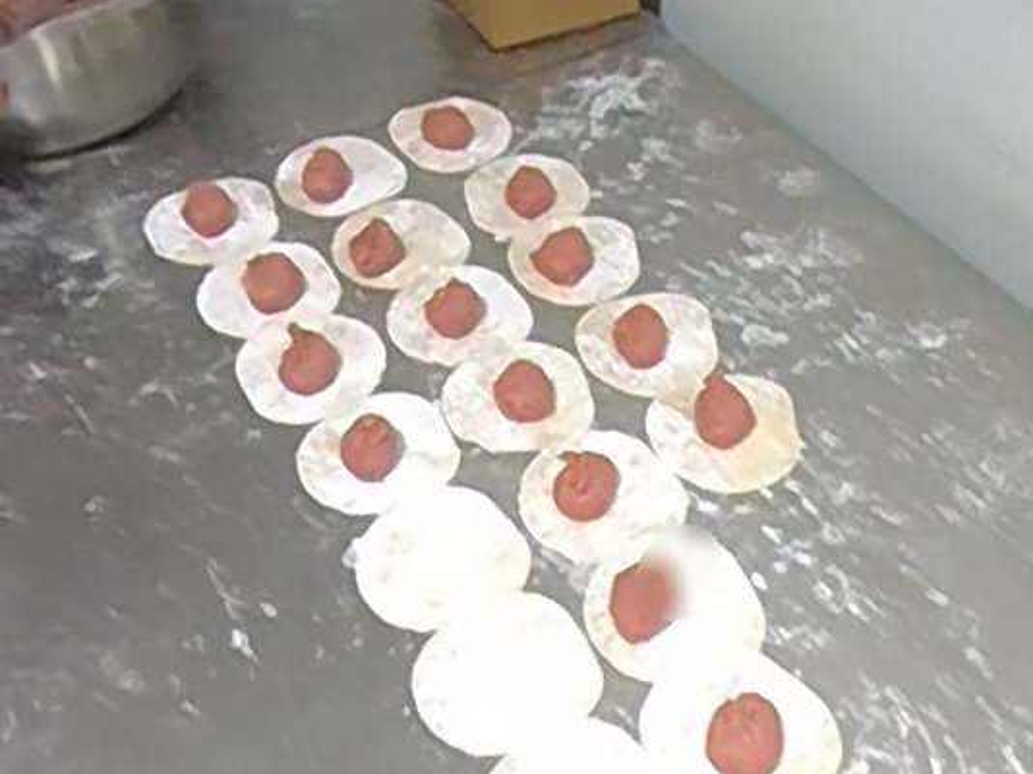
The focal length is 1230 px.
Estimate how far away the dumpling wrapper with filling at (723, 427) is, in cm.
67.5
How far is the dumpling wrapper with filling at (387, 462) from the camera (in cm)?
66.5
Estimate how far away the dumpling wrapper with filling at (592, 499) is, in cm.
64.4
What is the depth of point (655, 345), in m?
0.719
